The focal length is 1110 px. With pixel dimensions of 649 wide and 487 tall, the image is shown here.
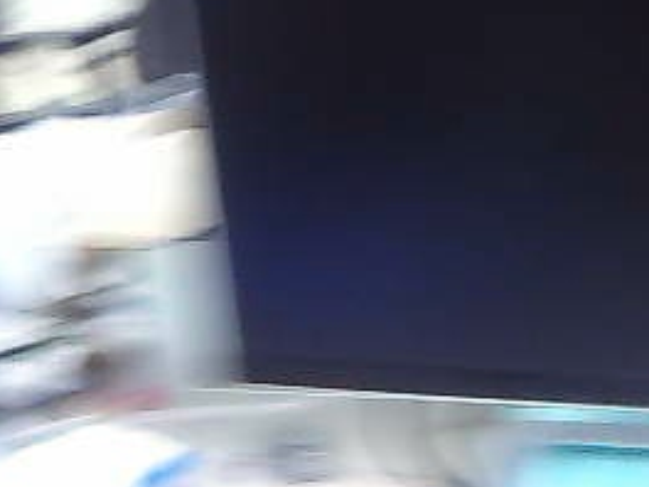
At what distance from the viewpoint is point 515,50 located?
41.7 cm

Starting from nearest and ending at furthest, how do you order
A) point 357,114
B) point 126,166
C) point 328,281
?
point 357,114, point 328,281, point 126,166

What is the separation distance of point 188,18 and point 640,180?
18.8 cm

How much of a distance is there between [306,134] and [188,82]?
53 mm

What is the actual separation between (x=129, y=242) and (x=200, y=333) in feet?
0.318

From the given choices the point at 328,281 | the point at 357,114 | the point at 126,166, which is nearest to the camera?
the point at 357,114

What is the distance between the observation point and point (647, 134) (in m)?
0.421

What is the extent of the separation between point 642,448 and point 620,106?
23.6cm

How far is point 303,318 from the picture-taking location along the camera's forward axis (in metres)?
0.500

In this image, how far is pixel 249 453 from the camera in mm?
760

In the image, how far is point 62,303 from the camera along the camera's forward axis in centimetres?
86.8

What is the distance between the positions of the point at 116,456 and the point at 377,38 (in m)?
0.398

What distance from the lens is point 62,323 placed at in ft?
2.760

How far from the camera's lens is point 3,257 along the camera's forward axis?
2.821ft

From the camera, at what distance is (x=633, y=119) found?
1.377ft

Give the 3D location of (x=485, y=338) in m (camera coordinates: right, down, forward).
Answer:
(0.069, 0.040, 0.483)

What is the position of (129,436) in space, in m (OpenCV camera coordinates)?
(-0.129, 0.127, 0.747)

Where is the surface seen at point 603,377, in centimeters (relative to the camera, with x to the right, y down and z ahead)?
(11.9, 5.7, 48.1)

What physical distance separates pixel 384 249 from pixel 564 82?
10.6 cm

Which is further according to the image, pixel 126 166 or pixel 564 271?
pixel 126 166

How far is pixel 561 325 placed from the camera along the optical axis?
47.2 cm

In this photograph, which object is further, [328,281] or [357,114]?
[328,281]
